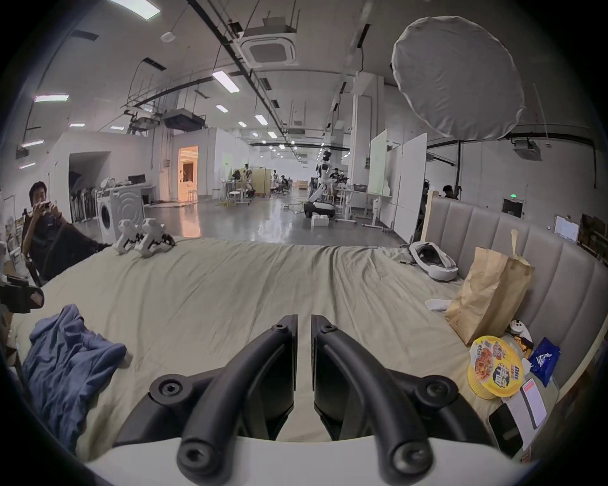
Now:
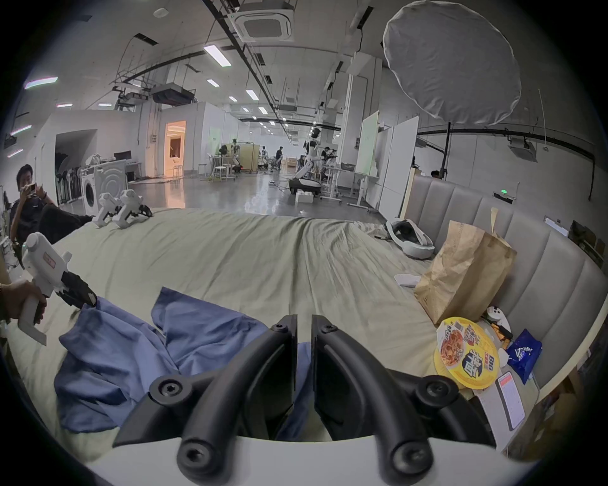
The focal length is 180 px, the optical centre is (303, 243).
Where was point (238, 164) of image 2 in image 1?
[251, 188]
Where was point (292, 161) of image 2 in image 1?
[303, 183]
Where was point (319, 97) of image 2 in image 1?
[326, 119]
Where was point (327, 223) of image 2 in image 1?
[353, 251]
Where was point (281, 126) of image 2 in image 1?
[290, 149]
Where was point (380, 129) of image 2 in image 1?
[389, 148]
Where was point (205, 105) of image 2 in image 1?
[216, 131]
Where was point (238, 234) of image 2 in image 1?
[270, 267]
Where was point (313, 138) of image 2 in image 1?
[325, 161]
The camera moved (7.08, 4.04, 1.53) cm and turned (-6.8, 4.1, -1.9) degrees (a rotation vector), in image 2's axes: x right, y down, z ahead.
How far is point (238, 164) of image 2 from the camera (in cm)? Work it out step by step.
Match in image 1: (251, 188)
Lens distortion: too large to triangulate
Estimated depth ≈ 603.0 cm
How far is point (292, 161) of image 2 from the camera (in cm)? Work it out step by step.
Match in image 1: (303, 183)
Lens distortion: too large to triangulate
Estimated depth ≈ 621.3 cm
